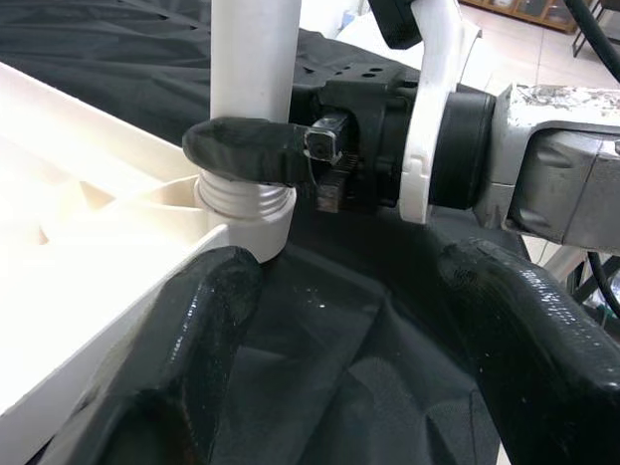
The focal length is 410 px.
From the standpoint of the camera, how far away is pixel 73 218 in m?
0.210

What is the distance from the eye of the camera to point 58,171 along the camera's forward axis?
0.223 metres

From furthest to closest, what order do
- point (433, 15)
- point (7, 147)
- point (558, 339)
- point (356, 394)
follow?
point (7, 147) → point (356, 394) → point (433, 15) → point (558, 339)

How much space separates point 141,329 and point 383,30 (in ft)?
0.434

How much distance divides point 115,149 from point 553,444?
0.782ft

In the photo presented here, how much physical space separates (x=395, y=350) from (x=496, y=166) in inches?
3.99

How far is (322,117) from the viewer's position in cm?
14.6

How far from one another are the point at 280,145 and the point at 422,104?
0.161 ft

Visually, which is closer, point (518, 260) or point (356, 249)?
point (518, 260)

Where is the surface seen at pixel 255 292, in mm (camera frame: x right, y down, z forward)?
(-13, 14, 97)

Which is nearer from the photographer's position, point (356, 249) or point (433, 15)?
point (433, 15)

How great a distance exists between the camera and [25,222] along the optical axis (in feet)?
0.663

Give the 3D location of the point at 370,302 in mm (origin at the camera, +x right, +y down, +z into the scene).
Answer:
(32, 36, 212)

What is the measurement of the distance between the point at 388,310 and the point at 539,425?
0.491 feet

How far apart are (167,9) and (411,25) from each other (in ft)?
1.370

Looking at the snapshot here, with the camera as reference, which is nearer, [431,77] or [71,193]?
[431,77]

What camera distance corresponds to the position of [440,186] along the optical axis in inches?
5.54

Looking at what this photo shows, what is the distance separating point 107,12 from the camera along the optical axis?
0.424 meters

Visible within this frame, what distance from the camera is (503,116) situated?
0.419 feet

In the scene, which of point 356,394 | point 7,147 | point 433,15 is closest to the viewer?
point 433,15

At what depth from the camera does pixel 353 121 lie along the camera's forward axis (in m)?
0.143

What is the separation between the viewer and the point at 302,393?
0.550 feet

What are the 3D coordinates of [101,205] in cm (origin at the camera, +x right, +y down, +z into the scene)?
(-11.1, -1.4, 21.6)
